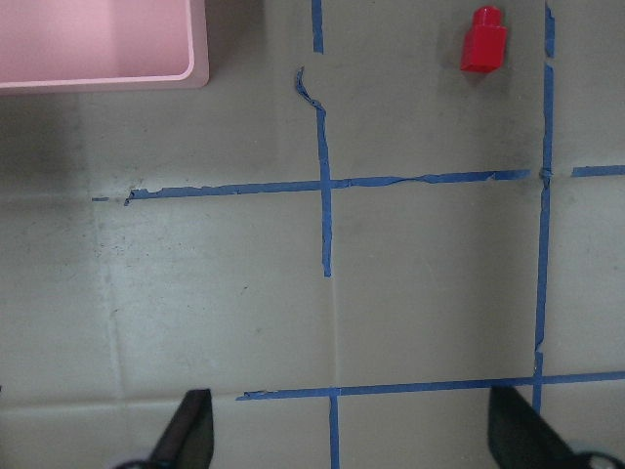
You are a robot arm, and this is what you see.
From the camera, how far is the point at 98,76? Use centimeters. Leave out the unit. 46.2
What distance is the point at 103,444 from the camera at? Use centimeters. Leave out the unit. 53.5
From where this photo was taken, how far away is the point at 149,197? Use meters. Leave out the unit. 0.486
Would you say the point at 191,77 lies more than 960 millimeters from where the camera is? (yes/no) no
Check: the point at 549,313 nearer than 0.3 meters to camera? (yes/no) no
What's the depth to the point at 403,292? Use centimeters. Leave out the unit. 50.8
